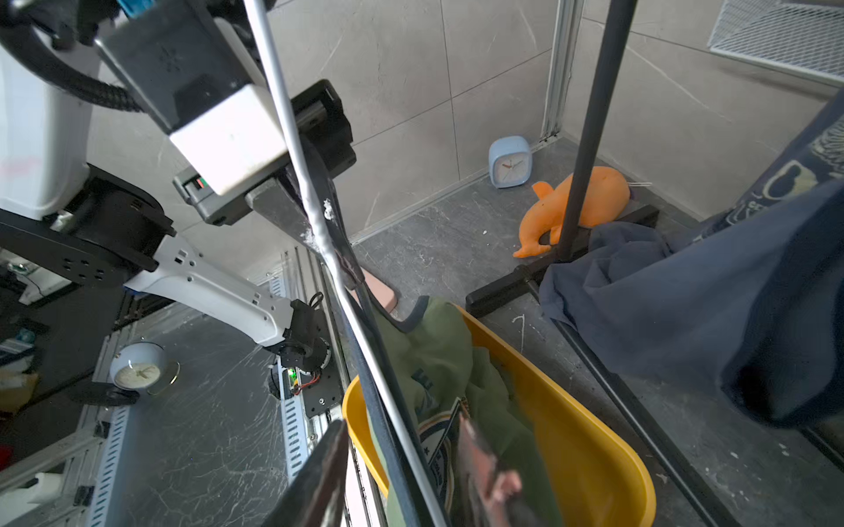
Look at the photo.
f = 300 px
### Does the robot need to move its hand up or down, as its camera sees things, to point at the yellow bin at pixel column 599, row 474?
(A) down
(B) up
(A) down

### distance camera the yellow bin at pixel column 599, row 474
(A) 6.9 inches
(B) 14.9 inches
(B) 14.9 inches

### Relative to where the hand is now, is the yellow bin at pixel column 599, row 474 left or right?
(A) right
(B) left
(A) right

